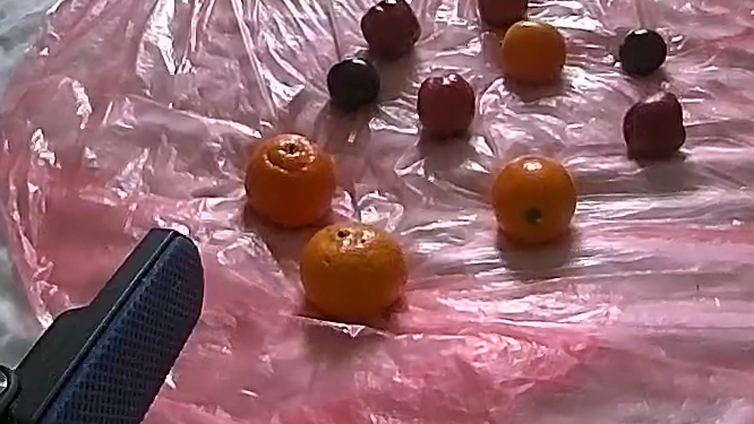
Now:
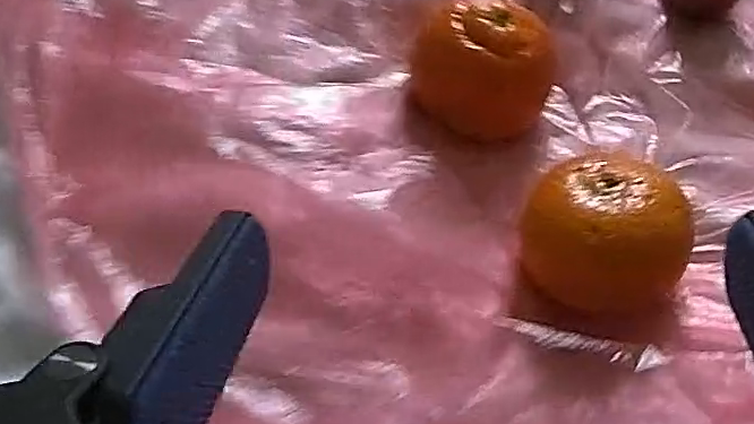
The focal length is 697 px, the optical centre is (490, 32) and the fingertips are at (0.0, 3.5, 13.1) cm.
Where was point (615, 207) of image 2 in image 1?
[343, 249]
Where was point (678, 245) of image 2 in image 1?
[389, 272]
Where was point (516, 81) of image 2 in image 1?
[304, 187]
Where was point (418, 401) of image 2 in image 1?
[237, 365]
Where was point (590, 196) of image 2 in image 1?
[329, 244]
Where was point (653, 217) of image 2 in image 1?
[367, 254]
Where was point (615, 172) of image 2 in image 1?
[348, 230]
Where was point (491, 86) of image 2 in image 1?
[288, 191]
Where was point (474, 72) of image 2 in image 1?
[278, 184]
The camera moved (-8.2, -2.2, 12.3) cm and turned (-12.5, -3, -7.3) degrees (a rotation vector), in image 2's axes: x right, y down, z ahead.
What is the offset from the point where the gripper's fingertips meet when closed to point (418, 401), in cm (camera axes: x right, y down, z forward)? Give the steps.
Match in image 1: (237, 365)
Lens distortion: too large to triangulate
Depth by eye ≈ 14.3 cm
Right of the camera ≈ -1.7 cm
Down from the camera ≈ 8.5 cm
Offset = (right, down, depth) - fingertips = (-1.7, 8.5, 14.3) - (0.0, 3.5, 13.1) = (-1.7, 5.0, 1.2) cm
Would closing now pinch that exact spot? no
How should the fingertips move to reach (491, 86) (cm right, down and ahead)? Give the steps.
Match in image 1: (288, 191)
Lens distortion: too large to triangulate
Depth by eye ≈ 19.6 cm
Right of the camera = (x - centre x) · depth / focal length = (491 - 490) · 19.6 / 697 = 0.0 cm
Down from the camera = (y - centre y) · depth / focal length = (86 - 32) · 19.6 / 697 = 1.5 cm
Offset = (right, down, depth) - fingertips = (0.0, 1.5, 19.6) - (0.0, 3.5, 13.1) = (0.0, -2.0, 6.5) cm
Would closing now pinch that exact spot? no
